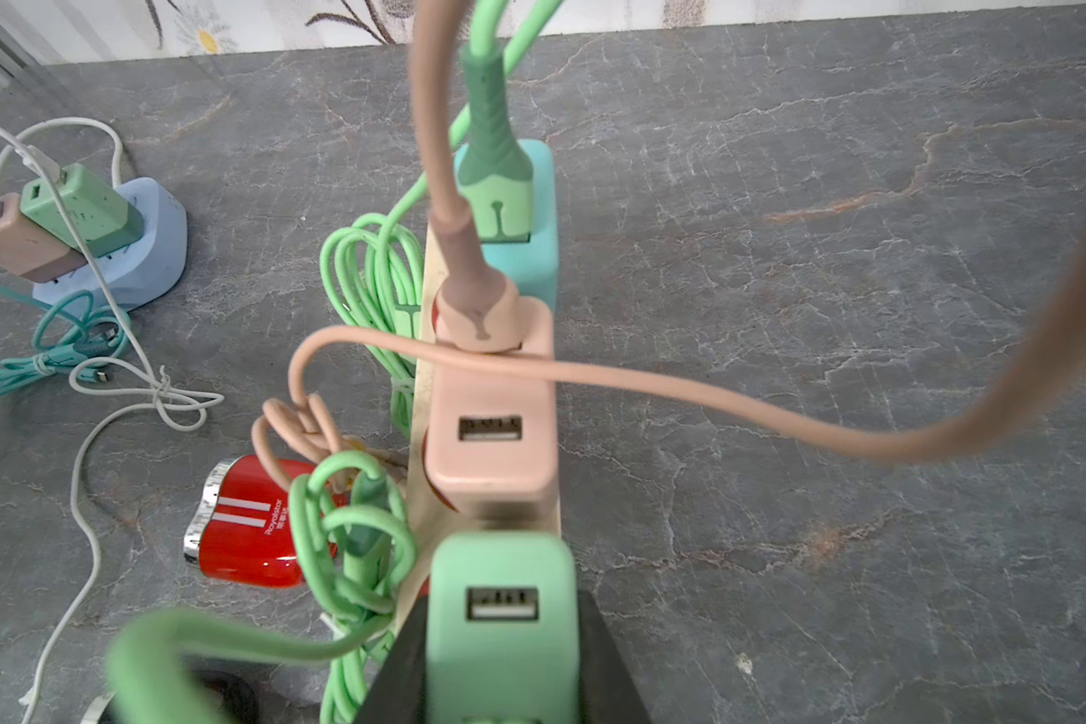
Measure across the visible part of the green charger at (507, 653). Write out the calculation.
True size ≈ 2.5 cm
Edge pixels: (426, 653), (578, 653)
Size in the image = 578 − 426 = 152 px
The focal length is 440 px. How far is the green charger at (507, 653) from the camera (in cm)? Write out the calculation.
Depth = focal length × true size / size in the image = 440 × 2.5 / 152 = 7.2 cm
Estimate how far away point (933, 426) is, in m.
0.193
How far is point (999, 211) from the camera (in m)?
0.228
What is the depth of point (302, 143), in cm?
37.0
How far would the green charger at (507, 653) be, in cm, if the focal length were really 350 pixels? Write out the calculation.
Depth = focal length × true size / size in the image = 350 × 2.5 / 152 = 5.8 cm
